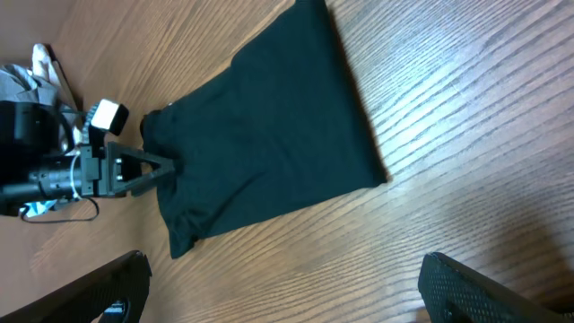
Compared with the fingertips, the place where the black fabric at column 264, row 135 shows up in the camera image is higher.
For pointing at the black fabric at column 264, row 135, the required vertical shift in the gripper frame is down.
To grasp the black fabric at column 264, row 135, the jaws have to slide left.
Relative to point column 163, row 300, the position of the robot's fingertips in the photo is higher.
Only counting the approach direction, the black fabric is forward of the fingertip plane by 24 cm.
